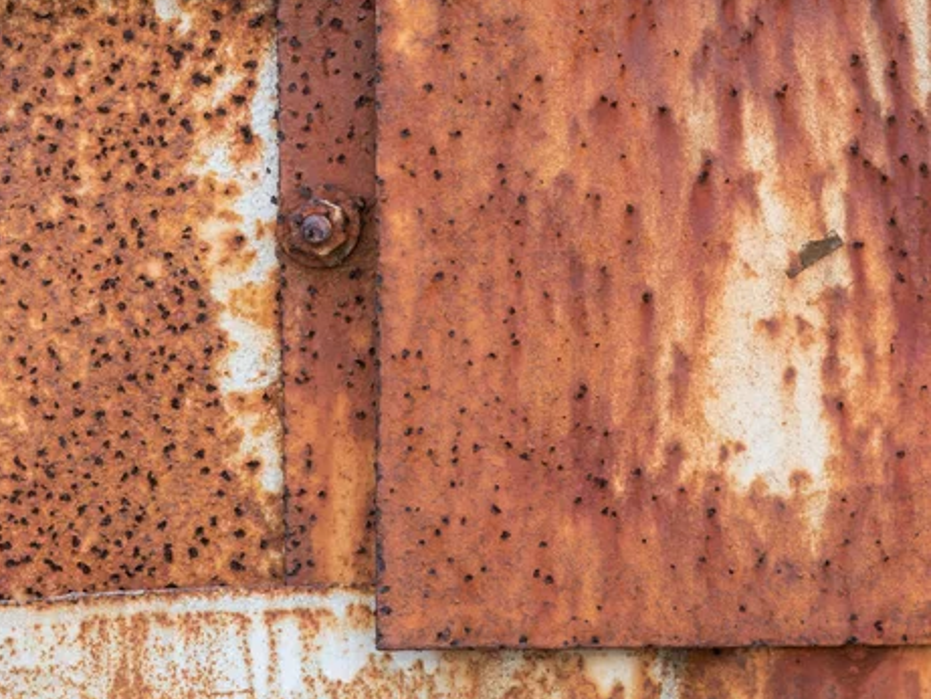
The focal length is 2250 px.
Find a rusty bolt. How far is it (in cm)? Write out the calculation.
Location: (322, 229)
Edges: (287, 257), (360, 201)
Size in pixels = sqrt((360 - 287)**2 + (257 - 201)**2) = 92 px
Physical size ~ 2.9 cm
Depth = focal length * physical size / size in pixels = 2250 * 2.9 / 92 = 70.9 cm
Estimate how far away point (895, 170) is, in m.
0.693
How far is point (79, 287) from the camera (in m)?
0.717
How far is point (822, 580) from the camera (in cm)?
69.6
